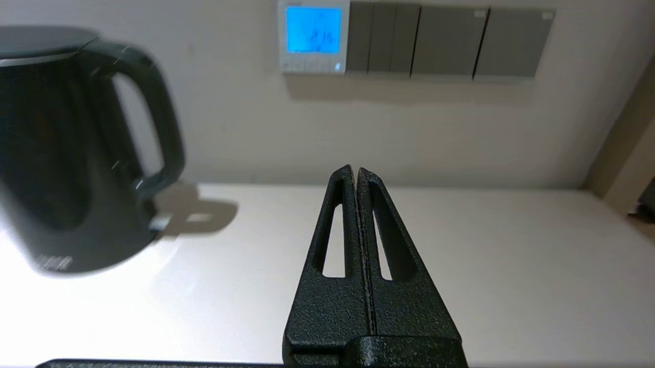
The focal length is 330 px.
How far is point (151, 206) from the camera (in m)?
0.418
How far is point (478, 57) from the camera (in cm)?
41.8
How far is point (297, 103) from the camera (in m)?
0.467
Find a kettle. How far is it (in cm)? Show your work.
Pixel: (78, 192)
Endpoints: (92, 31), (92, 270)
Size in the image = 270 - 31 = 239 px
Physical size ≈ 24.6 cm
Depth = focal length · physical size / size in the image = 330 · 24.6 / 239 = 34.0 cm
